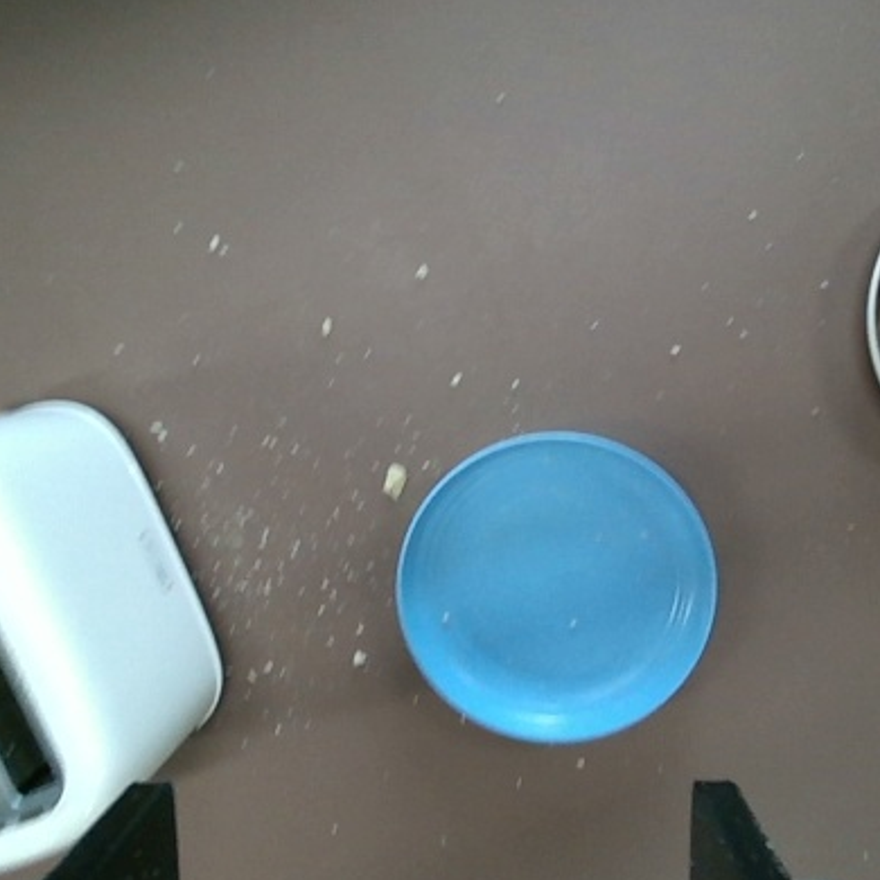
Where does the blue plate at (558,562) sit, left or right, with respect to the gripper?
right

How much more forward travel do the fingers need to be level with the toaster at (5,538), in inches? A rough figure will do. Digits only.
10

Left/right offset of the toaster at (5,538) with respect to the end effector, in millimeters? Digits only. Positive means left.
223

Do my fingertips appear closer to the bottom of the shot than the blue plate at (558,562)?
yes

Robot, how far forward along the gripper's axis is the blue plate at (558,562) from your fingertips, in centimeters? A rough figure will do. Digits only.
39

